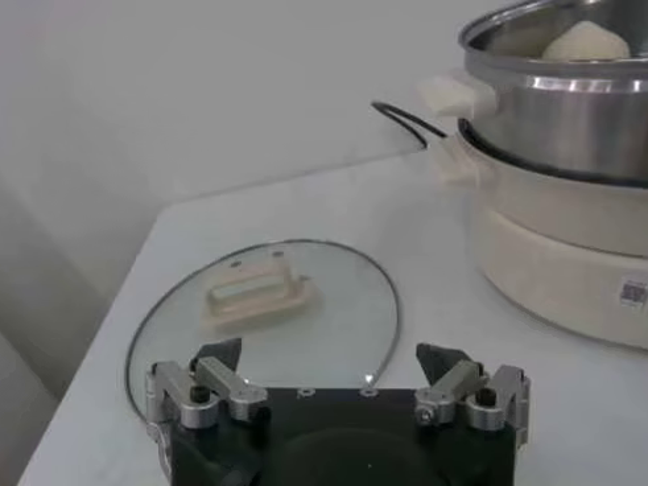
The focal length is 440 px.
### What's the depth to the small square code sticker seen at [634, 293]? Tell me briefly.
It's about 312 mm away.

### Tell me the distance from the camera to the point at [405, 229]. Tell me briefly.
Approximately 540 mm.

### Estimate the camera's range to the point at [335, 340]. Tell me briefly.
Its depth is about 407 mm.

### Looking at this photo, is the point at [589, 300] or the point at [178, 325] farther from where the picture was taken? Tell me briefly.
My answer is the point at [178, 325].

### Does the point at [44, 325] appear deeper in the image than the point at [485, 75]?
yes

